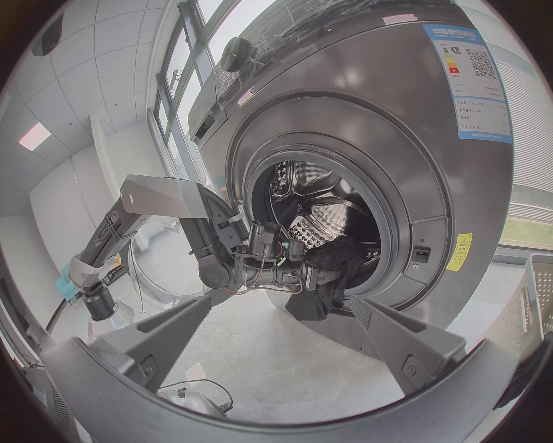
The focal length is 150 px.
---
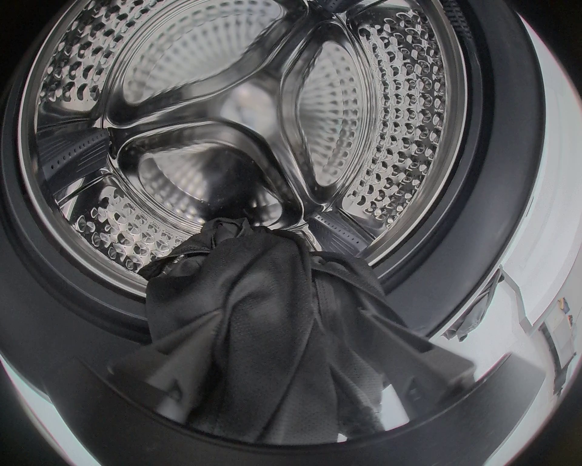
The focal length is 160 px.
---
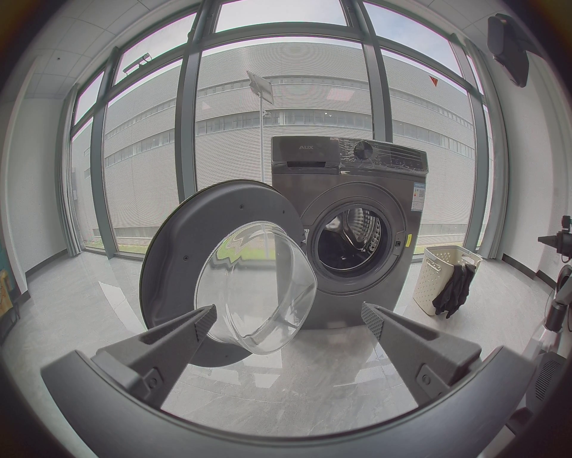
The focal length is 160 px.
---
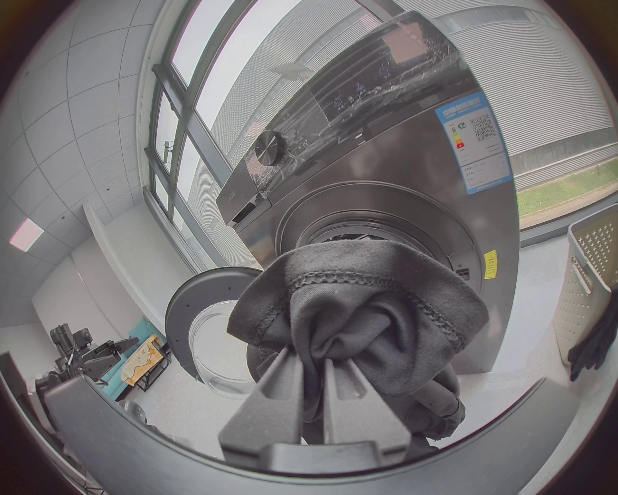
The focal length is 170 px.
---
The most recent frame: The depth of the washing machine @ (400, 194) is 206 mm.
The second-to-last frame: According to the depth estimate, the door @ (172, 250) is 188 mm from the camera.
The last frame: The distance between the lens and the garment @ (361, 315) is 72 mm.
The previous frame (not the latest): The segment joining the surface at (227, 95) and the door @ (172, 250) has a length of 1340 mm.
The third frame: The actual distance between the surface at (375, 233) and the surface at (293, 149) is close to 457 mm.
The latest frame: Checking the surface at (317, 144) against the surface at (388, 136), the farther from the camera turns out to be the surface at (317, 144).
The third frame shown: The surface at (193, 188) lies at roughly 1099 mm from the camera.
